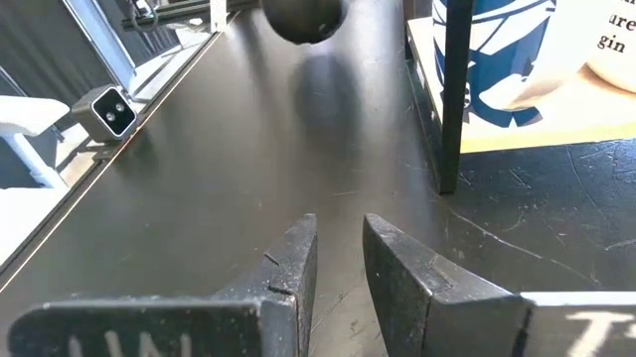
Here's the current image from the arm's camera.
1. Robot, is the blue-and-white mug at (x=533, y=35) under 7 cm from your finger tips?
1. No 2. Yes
1
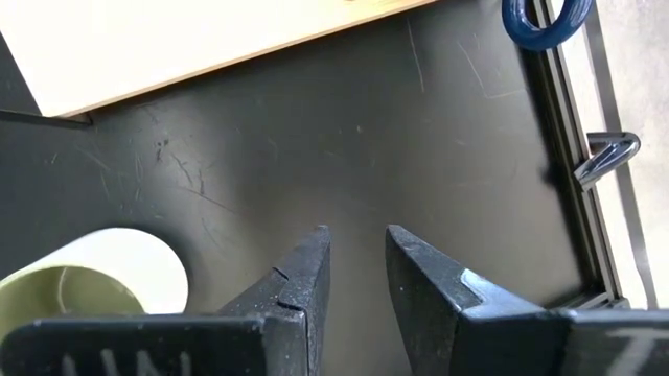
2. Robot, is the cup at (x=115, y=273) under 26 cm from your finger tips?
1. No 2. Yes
2
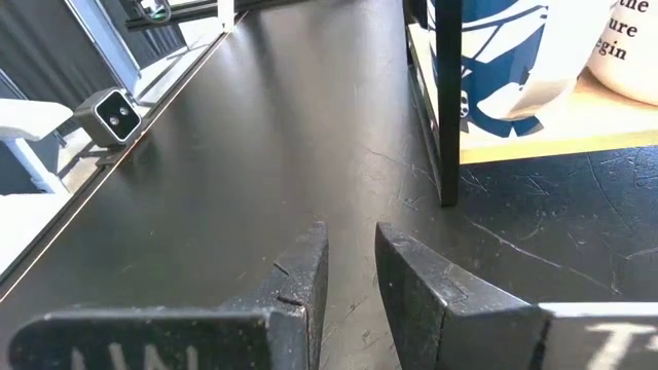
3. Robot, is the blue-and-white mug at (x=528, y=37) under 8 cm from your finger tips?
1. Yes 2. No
2
